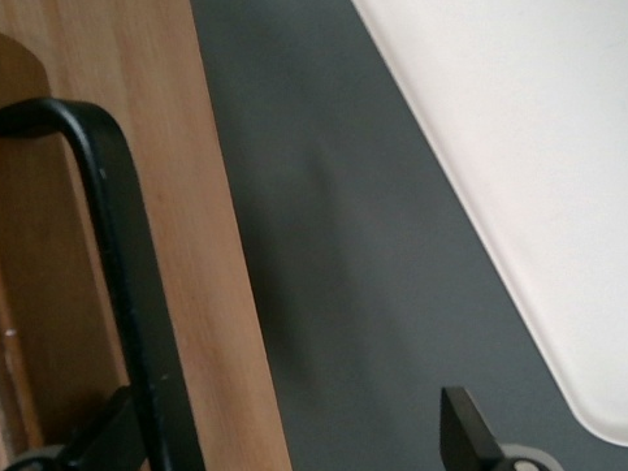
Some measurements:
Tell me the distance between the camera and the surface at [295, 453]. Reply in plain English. 437mm.
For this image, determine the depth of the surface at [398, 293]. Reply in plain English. 375mm or so.
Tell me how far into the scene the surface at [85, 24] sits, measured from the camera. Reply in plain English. Estimated at 165mm.
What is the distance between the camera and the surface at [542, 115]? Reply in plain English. About 316mm.
